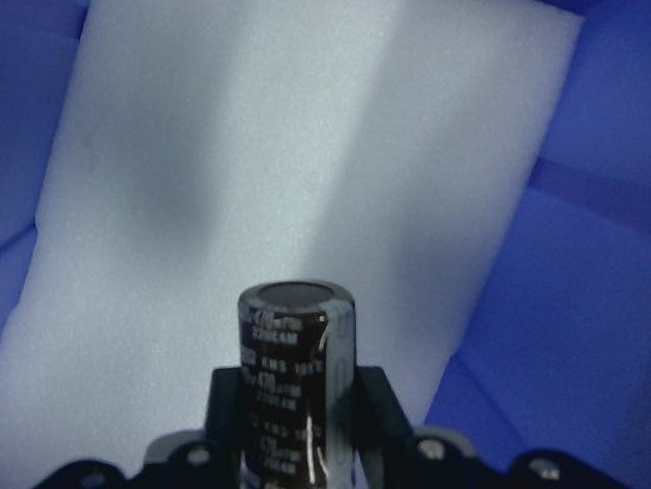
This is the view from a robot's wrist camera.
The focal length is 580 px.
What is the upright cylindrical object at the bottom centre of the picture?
An electrolytic capacitor
wrist camera vertical offset from the gripper's centerline to the capacitor @ (x=296, y=344)
In centimetres, please. Round it. Answer in a sentence.
In end-effector coordinates, the vertical delta from the gripper's pointing axis to the capacitor @ (x=296, y=344) is 3 cm up.
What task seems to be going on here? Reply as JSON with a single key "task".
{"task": "gripping and moving a capacitor"}
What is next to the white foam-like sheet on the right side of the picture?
Blue material is next to the white sheet on the right.
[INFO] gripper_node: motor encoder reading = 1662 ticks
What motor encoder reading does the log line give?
The motor encoder reading is 1662 ticks.
